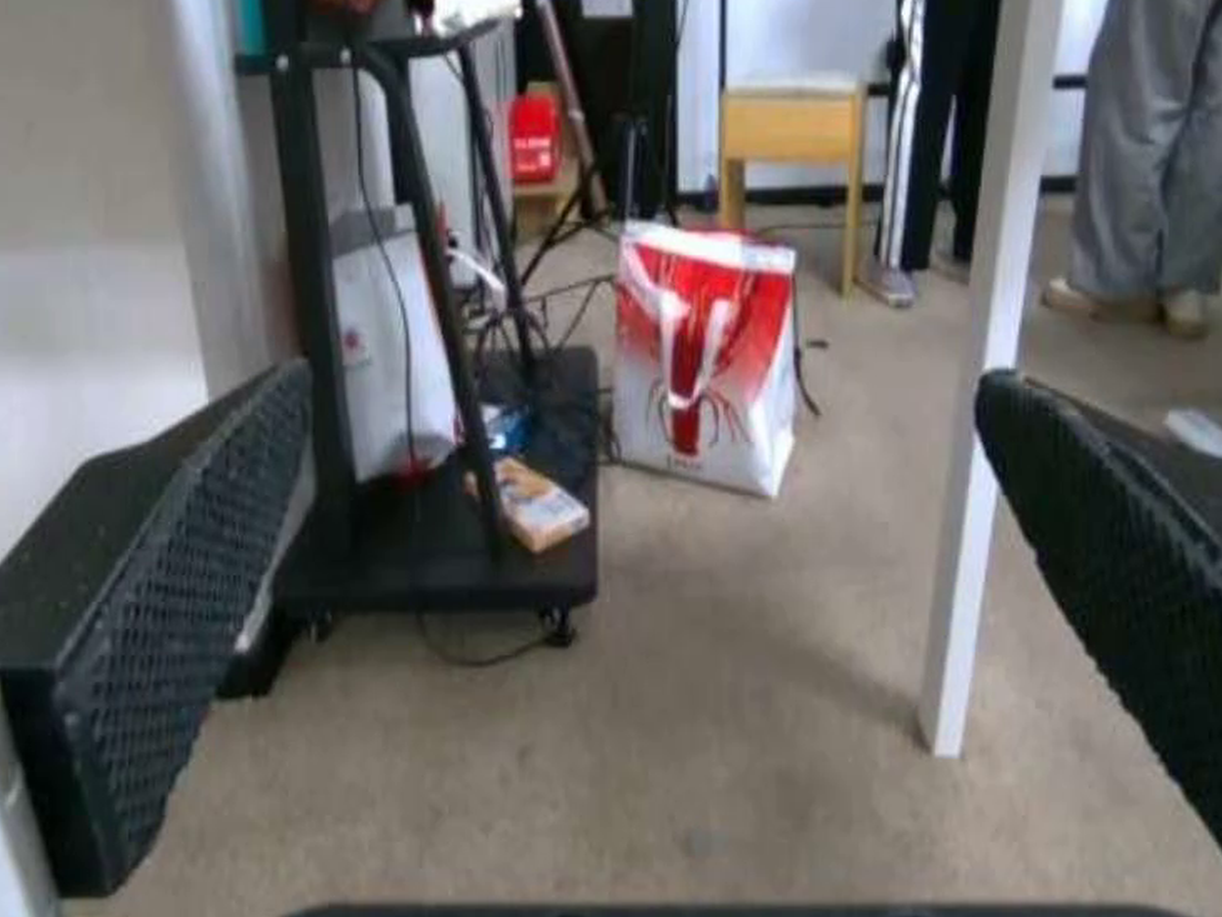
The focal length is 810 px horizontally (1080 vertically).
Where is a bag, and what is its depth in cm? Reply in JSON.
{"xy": [704, 367], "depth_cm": 128.9}
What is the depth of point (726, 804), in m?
0.85
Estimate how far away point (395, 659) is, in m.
1.05
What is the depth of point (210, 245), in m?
0.91
